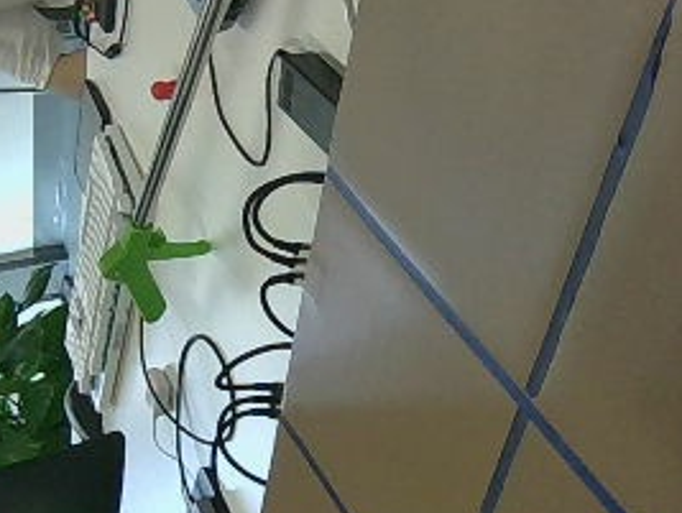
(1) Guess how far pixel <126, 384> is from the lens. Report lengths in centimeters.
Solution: 154.9 centimeters.
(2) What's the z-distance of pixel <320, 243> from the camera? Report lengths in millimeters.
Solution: 840 millimeters.
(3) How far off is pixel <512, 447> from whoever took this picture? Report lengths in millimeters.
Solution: 680 millimeters.
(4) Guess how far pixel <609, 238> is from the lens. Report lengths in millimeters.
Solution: 577 millimeters.
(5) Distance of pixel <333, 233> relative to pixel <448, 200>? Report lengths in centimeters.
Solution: 14.7 centimeters.
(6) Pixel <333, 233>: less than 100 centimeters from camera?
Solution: Yes.
